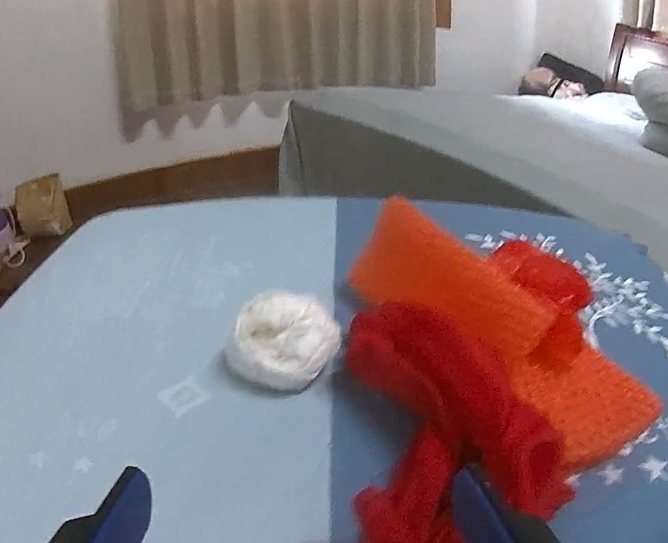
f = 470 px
What's the depth to the blue tablecloth near <181, 510>? Answer: Around 16.7 cm.
How much is the distance from the orange knitted mat near <491, 314> to the crumpled red cloth near <421, 434>? Answer: Around 7.9 cm.
So which is further, the orange knitted mat near <491, 314> or the crumpled red cloth near <421, 434>? Answer: The orange knitted mat.
Answer this for the image: the white paper ball near <283, 342> closer to the camera than the point at <634, 354>? Answer: Yes.
Is the point at <151, 145> farther from the camera than the point at <132, 415>? Answer: Yes.
Which object, the point at <52, 258> or the point at <189, 511>, has more distance to the camera? Answer: The point at <52, 258>.
